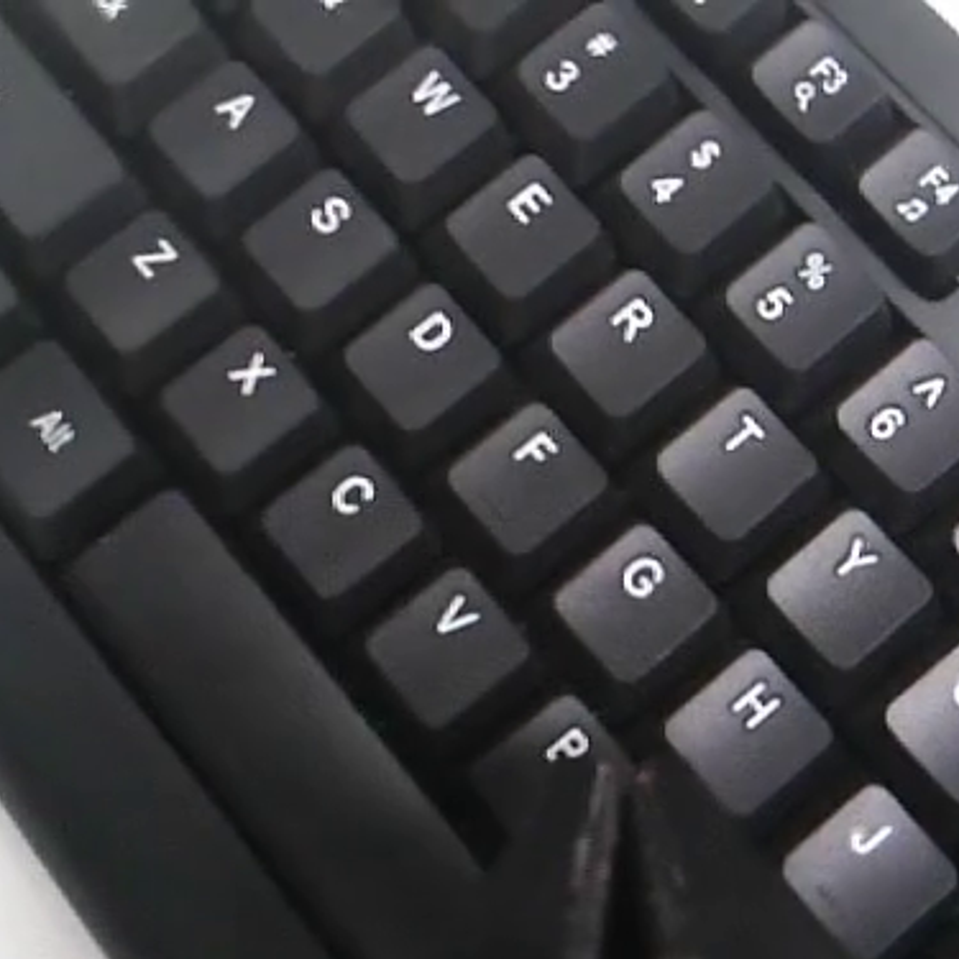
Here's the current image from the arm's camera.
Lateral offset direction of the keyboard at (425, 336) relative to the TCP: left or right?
Pretty sure it's left.

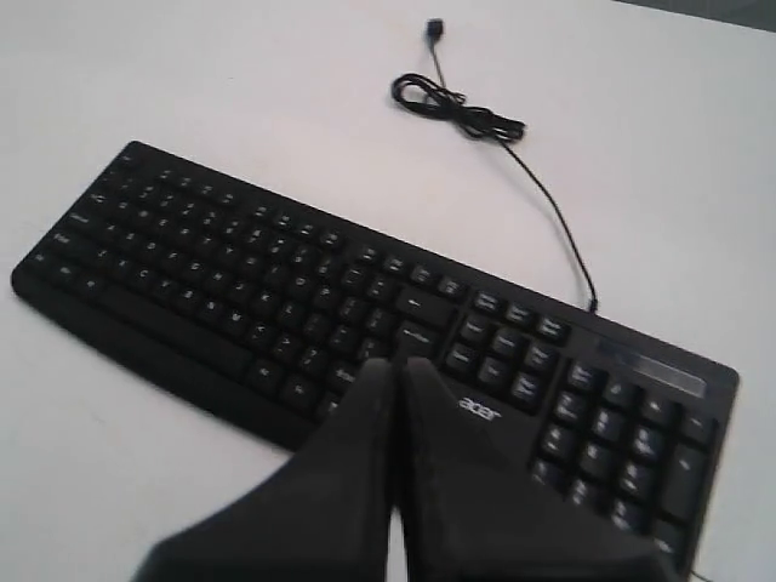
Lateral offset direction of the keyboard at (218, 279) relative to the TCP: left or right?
Pretty sure it's left.

